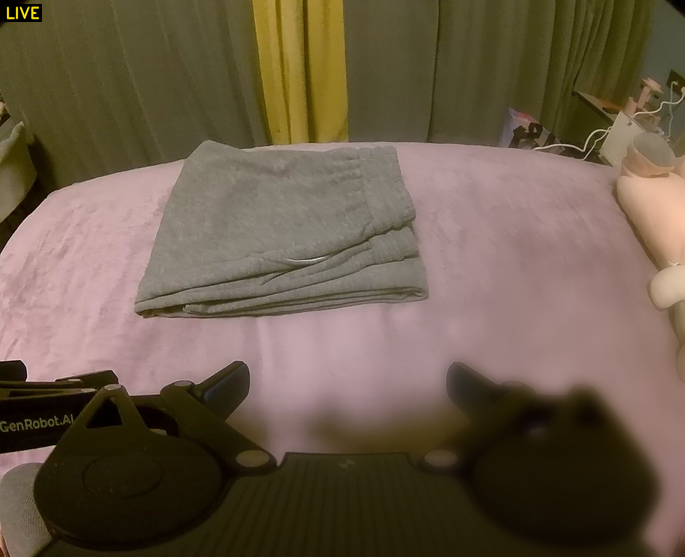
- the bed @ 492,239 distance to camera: 41.5 cm
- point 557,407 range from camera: 7.7 cm
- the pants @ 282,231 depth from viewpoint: 36.1 cm
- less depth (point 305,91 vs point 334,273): Point 334,273
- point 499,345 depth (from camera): 32.8 cm
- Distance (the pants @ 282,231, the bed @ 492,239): 28.5 cm
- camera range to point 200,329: 34.6 cm
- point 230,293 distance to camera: 32.6 cm
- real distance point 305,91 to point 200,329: 107.1 cm
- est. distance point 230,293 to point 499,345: 30.2 cm
